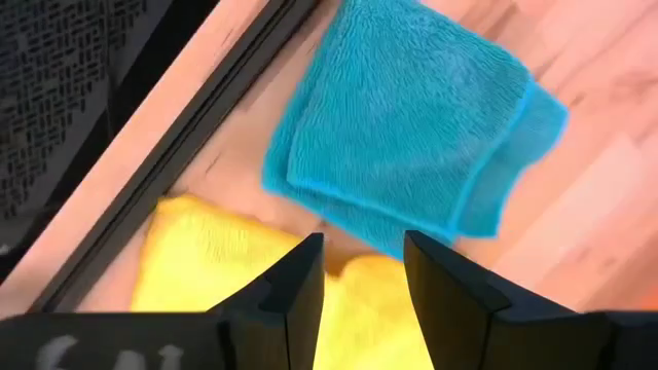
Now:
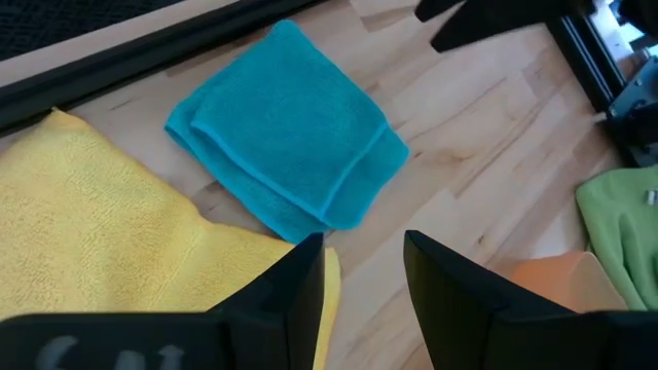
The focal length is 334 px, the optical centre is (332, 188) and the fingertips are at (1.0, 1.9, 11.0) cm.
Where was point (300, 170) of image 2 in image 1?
[419, 186]
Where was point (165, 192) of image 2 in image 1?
[283, 245]
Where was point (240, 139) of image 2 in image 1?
[341, 173]
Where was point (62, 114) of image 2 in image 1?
[169, 203]
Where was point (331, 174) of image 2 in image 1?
[458, 178]
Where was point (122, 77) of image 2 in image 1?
[202, 141]
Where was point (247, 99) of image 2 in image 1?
[337, 123]
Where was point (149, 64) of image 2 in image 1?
[221, 114]
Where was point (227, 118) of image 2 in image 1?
[321, 157]
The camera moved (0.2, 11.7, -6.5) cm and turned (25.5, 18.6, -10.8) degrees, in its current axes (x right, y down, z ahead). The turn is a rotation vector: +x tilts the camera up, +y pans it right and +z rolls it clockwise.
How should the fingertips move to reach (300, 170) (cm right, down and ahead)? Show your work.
Match in image 1: (419, 186)
Lens distortion: small
Corrected for the turn = (419, 186) rotated by (-25.5, -18.6, 10.8) degrees = (294, 351)
Shift in y = 351 - 170 = 181 px
Pixels from centre = 351 - 188 = 163 px
Depth = (focal length × move down - pixels from centre × move ahead) / shift = (334 × 11.7 - 163 × (-6.5)) / 181 = (3907.8 - (-1059.5)) / 181 = 4967.3 / 181 = 27.4 cm
Right of the camera = (x - centre x) × depth / focal length = (300 - 332) × 27.4 / 334 = -2.6 cm
Down from the camera = (y - centre y) × depth / focal length = (170 - 188) × 27.4 / 334 = -1.5 cm
From the fingertips = (right, down, depth) - fingertips = (-2.6, -1.5, 27.4) - (1.0, 1.9, 11.0) = (-3.6, -3.4, 16.4) cm
Between the fingers? no
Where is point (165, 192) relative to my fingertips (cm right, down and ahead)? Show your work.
Match in image 1: (283, 245)
Lens distortion: small
Corrected for the turn = (283, 245) rotated by (-25.5, -18.6, 10.8) degrees = (104, 417)
Shift in y = 417 - 192 = 225 px
Pixels from centre = 417 - 188 = 229 px
Depth = (focal length × move down - pixels from centre × move ahead) / shift = (334 × 11.7 - 229 × (-6.5)) / 225 = (3907.8 - (-1488.5)) / 225 = 5396.3 / 225 = 24.0 cm
Right of the camera = (x - centre x) × depth / focal length = (165 - 332) × 24.0 / 334 = -12.0 cm
Down from the camera = (y - centre y) × depth / focal length = (192 - 188) × 24.0 / 334 = 0.3 cm
From the fingertips = (right, down, depth) - fingertips = (-12.0, 0.3, 24.0) - (1.0, 1.9, 11.0) = (-13.0, -1.6, 13.0) cm
Between the fingers? no
